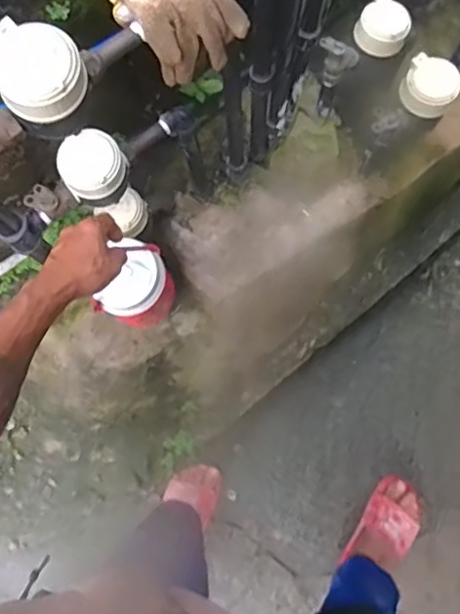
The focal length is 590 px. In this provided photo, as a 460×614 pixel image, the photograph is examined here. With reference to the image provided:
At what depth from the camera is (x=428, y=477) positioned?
55.90 inches

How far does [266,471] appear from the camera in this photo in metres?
1.36

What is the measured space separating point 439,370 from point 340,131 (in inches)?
25.32

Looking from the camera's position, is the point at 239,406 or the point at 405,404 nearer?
the point at 239,406

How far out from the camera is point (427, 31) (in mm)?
1218

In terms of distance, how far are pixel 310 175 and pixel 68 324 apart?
55.4 cm

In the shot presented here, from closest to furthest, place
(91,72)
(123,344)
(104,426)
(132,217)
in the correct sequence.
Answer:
(91,72), (132,217), (123,344), (104,426)

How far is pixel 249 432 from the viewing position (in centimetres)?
132.3

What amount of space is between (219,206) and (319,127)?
0.26 meters

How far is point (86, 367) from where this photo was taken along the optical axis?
1120 millimetres

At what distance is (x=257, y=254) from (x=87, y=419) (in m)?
0.48

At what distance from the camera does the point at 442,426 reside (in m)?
1.44

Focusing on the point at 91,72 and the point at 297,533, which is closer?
the point at 91,72

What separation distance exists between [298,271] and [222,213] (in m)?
0.19

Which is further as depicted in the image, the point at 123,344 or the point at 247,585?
the point at 247,585

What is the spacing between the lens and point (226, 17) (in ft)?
2.04

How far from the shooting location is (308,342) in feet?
4.27

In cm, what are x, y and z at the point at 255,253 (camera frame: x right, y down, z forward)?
(4.7, -10.4, 111.8)

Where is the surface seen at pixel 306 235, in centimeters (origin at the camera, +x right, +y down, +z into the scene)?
(14.5, -14.0, 112.1)

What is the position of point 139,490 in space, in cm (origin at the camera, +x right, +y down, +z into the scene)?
(-20.9, 41.0, 137.7)

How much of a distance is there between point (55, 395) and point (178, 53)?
783mm

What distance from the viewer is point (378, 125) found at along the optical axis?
91.5cm

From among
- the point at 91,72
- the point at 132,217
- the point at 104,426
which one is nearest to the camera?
the point at 91,72
